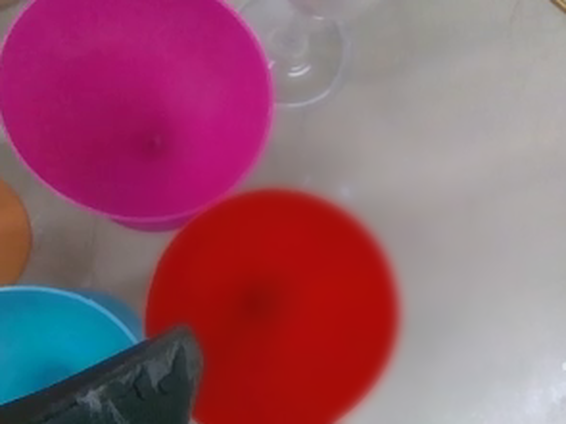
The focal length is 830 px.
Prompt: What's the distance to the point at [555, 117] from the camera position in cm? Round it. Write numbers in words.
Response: Forty-eight centimetres

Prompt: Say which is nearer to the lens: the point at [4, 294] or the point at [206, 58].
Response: The point at [4, 294]

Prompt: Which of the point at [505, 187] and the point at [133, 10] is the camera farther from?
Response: The point at [505, 187]

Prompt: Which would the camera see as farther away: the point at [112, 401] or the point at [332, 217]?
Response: The point at [332, 217]

